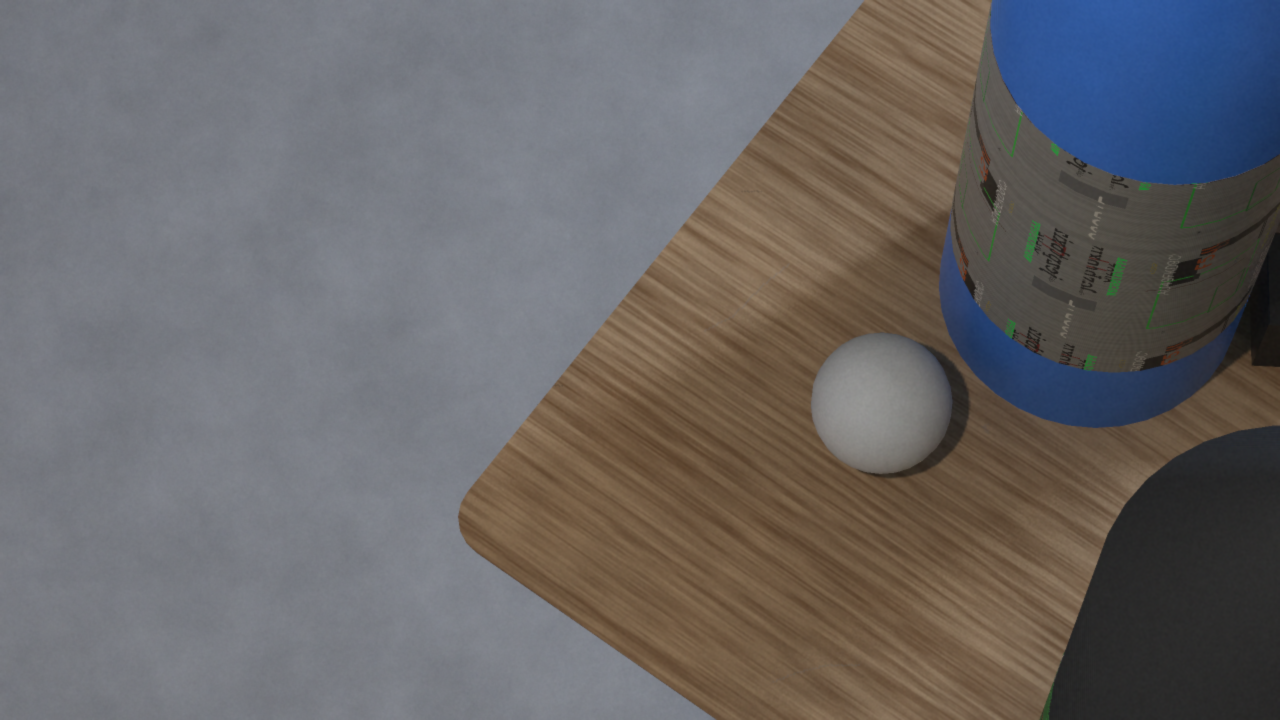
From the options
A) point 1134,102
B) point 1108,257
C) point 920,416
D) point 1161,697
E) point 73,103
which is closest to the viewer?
point 1161,697

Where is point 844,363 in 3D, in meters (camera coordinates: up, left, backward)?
(-0.001, -0.057, -0.926)

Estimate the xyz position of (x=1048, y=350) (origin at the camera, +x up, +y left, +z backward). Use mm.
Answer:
(3, -113, -917)

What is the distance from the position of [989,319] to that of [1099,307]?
0.050 m

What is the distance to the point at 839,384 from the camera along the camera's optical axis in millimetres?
924

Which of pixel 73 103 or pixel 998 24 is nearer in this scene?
pixel 998 24

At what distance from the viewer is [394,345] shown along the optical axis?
75.89 inches

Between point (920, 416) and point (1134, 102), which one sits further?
point (920, 416)

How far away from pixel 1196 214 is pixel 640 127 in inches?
45.96

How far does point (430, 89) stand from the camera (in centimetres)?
199.6

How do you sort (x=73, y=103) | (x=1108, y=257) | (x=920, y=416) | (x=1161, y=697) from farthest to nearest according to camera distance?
(x=73, y=103) > (x=920, y=416) > (x=1108, y=257) > (x=1161, y=697)

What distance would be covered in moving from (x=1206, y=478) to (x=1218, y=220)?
0.176m

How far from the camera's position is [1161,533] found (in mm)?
675

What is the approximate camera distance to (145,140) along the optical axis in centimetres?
198.2

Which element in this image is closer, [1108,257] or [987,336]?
[1108,257]

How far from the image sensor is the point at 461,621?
185.9cm

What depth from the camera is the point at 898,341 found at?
92.9 centimetres

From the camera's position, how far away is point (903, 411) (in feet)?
3.014

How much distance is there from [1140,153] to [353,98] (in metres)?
1.231

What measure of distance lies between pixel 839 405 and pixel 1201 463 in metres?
0.244

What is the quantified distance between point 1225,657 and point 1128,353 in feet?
0.862

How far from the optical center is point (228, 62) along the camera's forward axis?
6.572 ft

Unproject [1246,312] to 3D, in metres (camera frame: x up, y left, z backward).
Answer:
(0.014, -0.177, -0.971)
